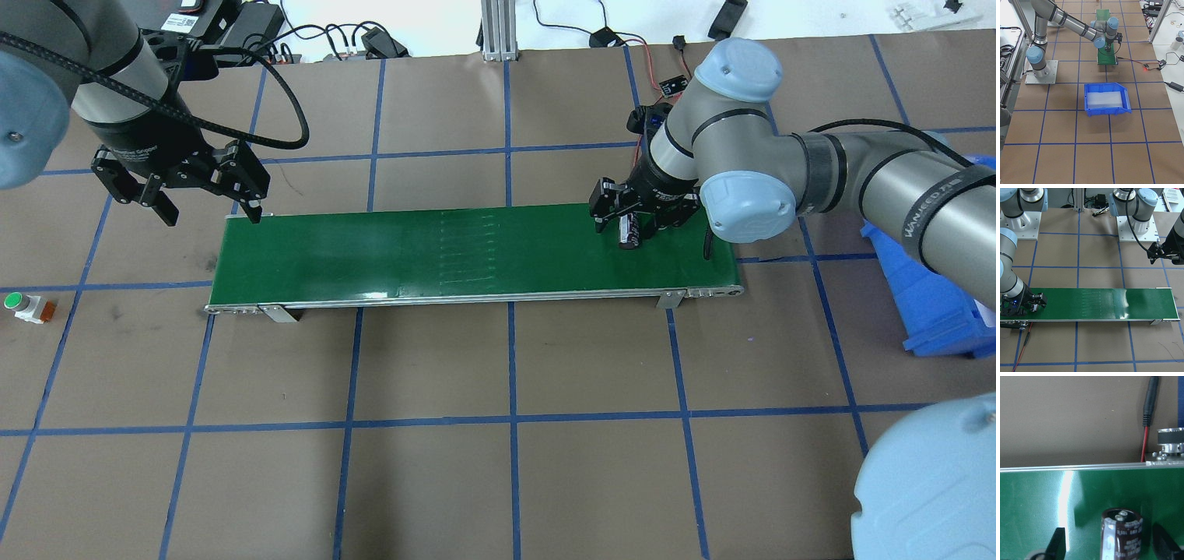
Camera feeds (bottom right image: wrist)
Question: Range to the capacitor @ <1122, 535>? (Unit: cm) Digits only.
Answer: 11.8

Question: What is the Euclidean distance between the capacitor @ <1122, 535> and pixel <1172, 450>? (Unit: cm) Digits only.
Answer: 8.7

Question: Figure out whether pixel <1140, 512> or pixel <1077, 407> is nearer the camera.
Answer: pixel <1140, 512>

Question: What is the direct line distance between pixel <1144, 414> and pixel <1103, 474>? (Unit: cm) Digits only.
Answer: 8.7

